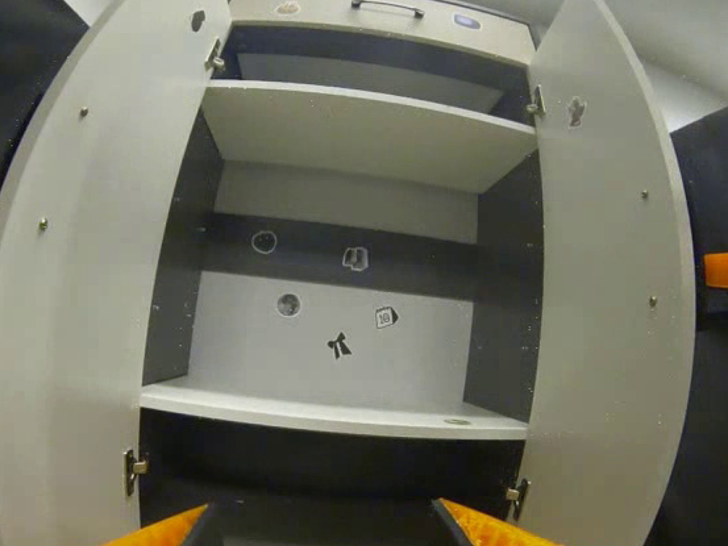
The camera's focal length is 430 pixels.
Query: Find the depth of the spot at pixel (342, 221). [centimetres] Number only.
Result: 68.2
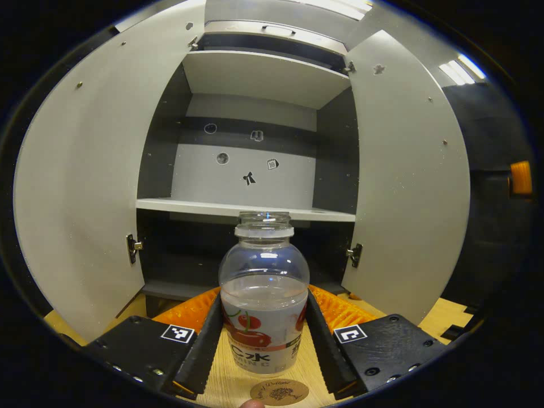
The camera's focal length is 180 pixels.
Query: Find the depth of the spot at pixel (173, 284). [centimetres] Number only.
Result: 29.5
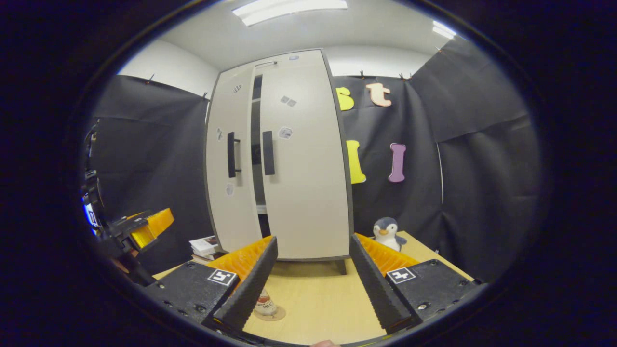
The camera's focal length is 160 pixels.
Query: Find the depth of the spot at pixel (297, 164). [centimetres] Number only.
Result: 45.5
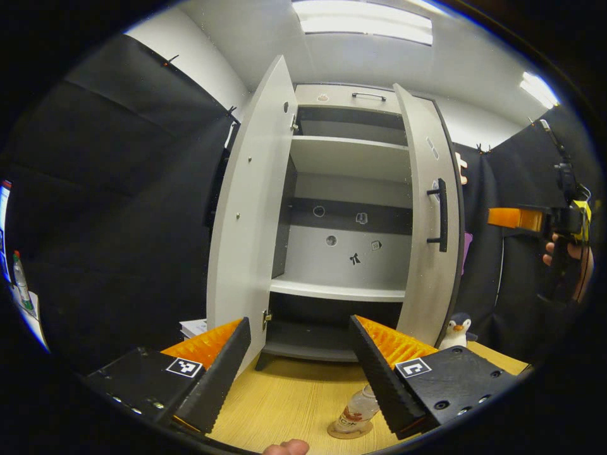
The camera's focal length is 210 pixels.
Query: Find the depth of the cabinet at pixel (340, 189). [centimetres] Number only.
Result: 69.0
